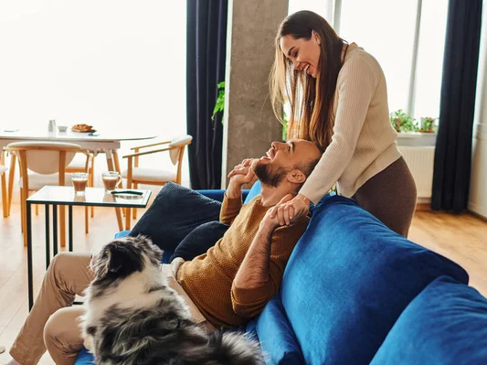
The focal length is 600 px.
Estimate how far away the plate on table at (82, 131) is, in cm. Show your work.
Endpoints: (71, 131), (96, 131)
Physical size: about 20.7 cm
Size in pixels = 96 - 71 = 25 px
Depth = focal length * physical size / size in pixels = 600 * 20.7 / 25 = 496.8 cm
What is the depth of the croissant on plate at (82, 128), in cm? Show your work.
Endpoints: (71, 129), (95, 129)
Physical size: about 20.5 cm
Size in pixels = 95 - 71 = 24 px
Depth = focal length * physical size / size in pixels = 600 * 20.5 / 24 = 512.5 cm
